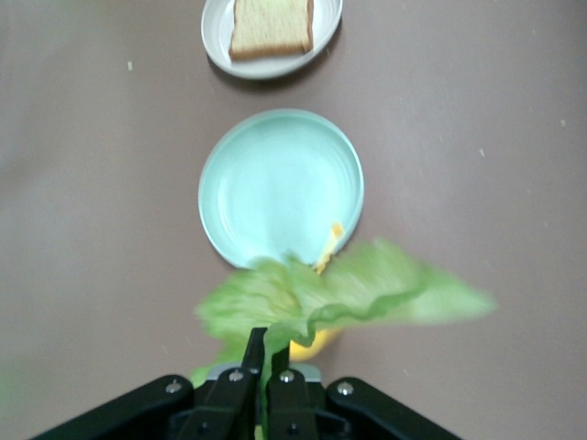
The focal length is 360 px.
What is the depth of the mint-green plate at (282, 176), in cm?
43.7
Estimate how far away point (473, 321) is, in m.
0.358
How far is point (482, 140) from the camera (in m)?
0.395
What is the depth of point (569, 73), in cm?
39.0
